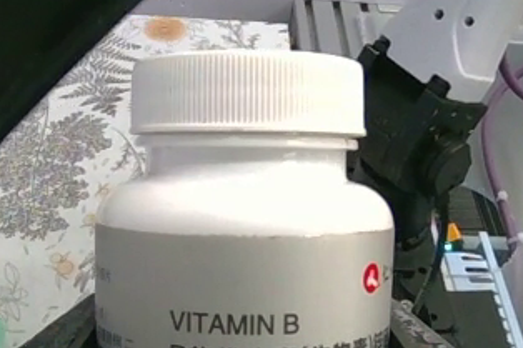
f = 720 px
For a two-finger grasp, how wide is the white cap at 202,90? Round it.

1 centimetre

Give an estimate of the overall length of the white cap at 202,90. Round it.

4 centimetres

